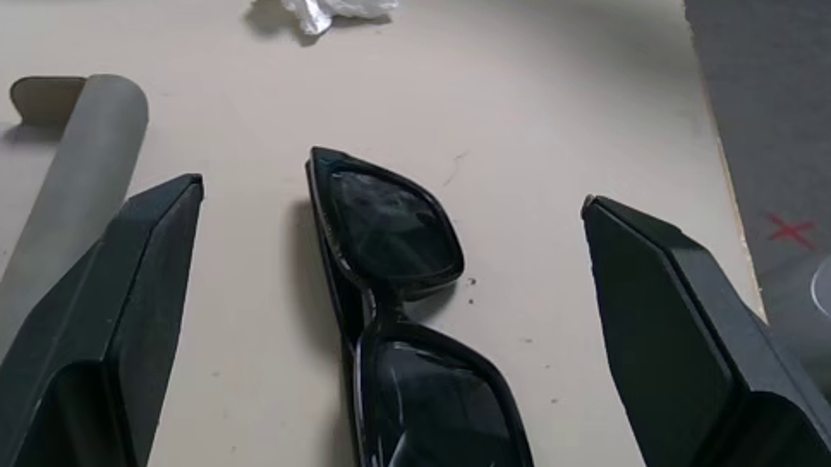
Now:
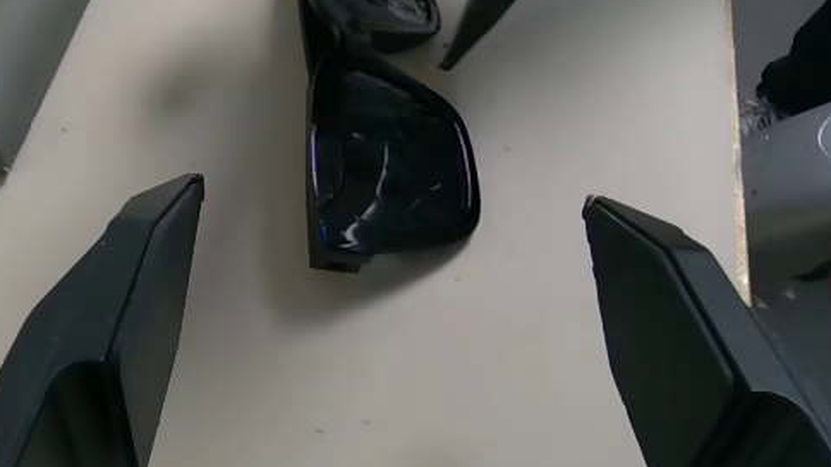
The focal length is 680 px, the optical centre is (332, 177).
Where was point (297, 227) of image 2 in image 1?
out of view
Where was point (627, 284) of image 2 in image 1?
on the gripper
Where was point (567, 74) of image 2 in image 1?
[594, 301]
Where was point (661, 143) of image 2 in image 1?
hidden
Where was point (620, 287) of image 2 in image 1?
on the gripper
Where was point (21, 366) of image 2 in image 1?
on the gripper
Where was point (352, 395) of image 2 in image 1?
out of view
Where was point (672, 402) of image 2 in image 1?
on the gripper
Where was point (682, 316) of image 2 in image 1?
on the gripper
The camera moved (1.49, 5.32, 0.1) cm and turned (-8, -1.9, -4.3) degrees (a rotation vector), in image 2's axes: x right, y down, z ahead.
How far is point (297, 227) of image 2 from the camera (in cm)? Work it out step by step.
Match in image 1: out of view, so can't triangulate
Estimated depth ≈ 20.1 cm
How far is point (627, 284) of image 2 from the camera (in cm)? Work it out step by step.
Match in image 1: it moves with the camera, so can't triangulate
Estimated depth ≈ 10.7 cm
